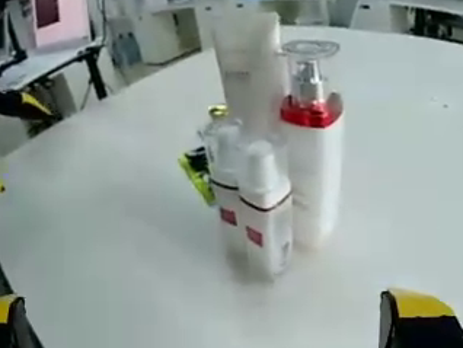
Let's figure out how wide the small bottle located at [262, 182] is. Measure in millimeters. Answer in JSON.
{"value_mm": 32}

